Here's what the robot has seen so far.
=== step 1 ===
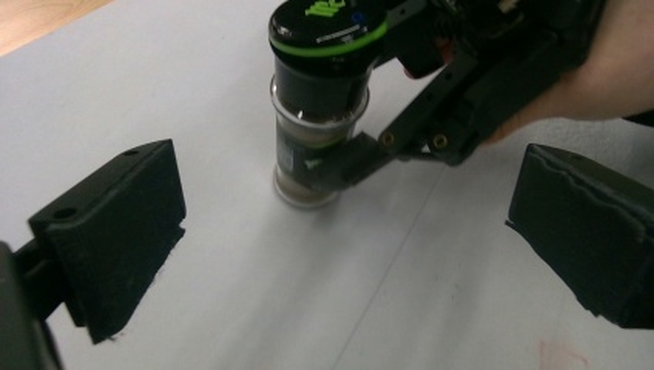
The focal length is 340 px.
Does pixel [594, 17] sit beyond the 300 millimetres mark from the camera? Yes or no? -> No.
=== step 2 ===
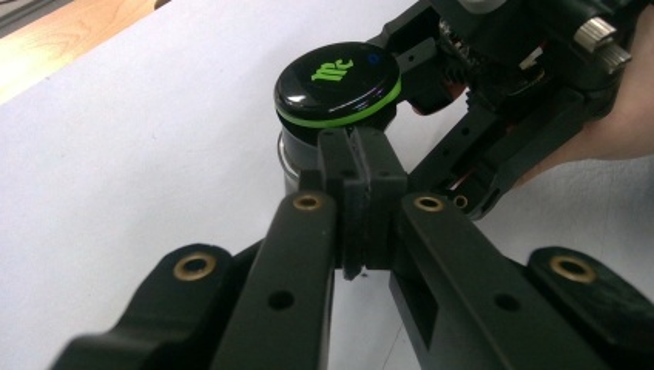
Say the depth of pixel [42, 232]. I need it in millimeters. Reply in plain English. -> The range from the camera to pixel [42, 232] is 187 millimetres.
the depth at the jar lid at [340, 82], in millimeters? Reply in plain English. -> As far as I can tell, the jar lid at [340, 82] is 110 millimetres from the camera.
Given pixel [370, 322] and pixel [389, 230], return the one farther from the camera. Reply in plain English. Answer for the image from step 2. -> Depth comparison of pixel [370, 322] and pixel [389, 230]: the farther is pixel [370, 322].
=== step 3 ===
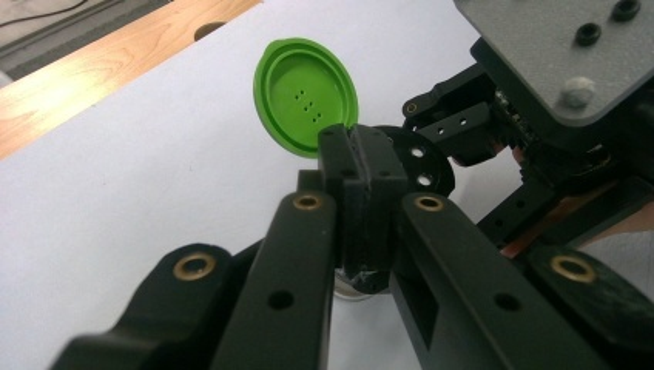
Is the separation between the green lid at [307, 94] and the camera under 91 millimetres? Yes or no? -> No.
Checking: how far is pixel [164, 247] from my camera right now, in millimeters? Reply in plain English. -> The z-distance from the camera to pixel [164, 247] is 199 millimetres.
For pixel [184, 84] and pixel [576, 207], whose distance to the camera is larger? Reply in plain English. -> Of pixel [184, 84] and pixel [576, 207], the one farther from the camera is pixel [184, 84].
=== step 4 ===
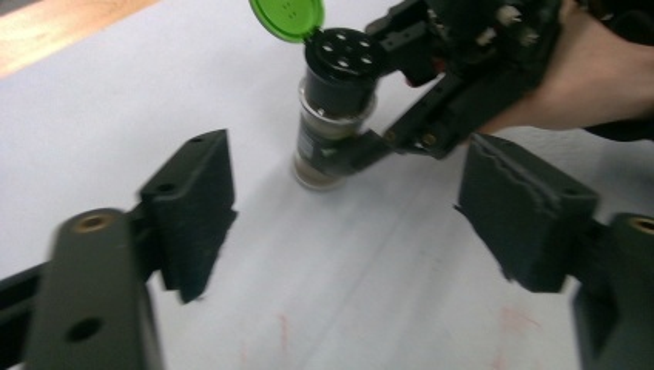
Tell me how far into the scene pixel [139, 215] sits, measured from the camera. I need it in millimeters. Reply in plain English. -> The estimated depth of pixel [139, 215] from the camera is 77 millimetres.
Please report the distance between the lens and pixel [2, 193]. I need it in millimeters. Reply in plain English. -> Pixel [2, 193] lies at roughly 207 millimetres from the camera.
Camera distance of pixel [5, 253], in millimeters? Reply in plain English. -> The camera is separated from pixel [5, 253] by 190 millimetres.
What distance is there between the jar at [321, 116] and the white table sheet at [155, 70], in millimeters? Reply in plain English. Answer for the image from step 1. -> A straight line from the jar at [321, 116] to the white table sheet at [155, 70] would be 174 millimetres long.
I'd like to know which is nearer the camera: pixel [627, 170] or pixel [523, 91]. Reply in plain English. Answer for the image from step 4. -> In the comparison between pixel [627, 170] and pixel [523, 91], the closer to the camera is pixel [523, 91].
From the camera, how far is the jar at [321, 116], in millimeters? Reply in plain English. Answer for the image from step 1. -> The estimated depth of the jar at [321, 116] from the camera is 133 millimetres.
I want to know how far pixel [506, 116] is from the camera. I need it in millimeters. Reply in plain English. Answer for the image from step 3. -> Pixel [506, 116] sits 132 millimetres from the camera.
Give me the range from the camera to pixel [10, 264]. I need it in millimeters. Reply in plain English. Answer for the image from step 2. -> Along the camera's viewing axis, pixel [10, 264] is 177 millimetres out.
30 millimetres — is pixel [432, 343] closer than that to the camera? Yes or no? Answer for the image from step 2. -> No.
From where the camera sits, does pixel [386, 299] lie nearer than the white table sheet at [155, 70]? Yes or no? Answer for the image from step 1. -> Yes.
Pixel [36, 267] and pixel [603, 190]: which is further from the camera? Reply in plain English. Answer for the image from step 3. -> Of pixel [36, 267] and pixel [603, 190], the one farther from the camera is pixel [36, 267].
